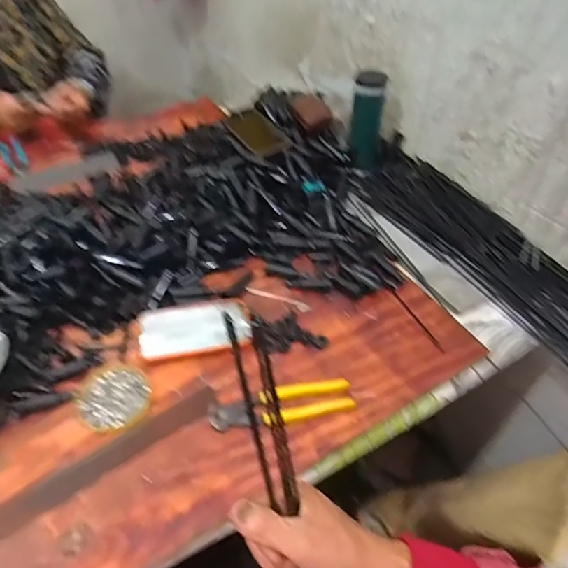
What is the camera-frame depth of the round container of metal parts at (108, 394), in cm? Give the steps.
Edges: (75, 398), (151, 398)
Physical span across the view ~ 9.2 cm
Span in the image = 151 - 75 = 76 px
Focal length ~ 430 px
Depth = focal length * physical span / span in the image = 430 * 9.2 / 76 = 52.1 cm
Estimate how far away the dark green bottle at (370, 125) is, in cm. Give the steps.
Edges: (372, 69), (362, 169)
Physical span across the view ~ 18.5 cm
Span in the image = sqrt((372 - 362)**2 + (169 - 69)**2) = 100 px
Depth = focal length * physical span / span in the image = 430 * 18.5 / 100 = 79.5 cm
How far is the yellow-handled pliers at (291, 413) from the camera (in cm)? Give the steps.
Edges: (209, 418), (350, 389)
Physical span across the view ~ 16.8 cm
Span in the image = sqrt((350 - 209)**2 + (418 - 389)**2) = 144 px
Depth = focal length * physical span / span in the image = 430 * 16.8 / 144 = 50.2 cm
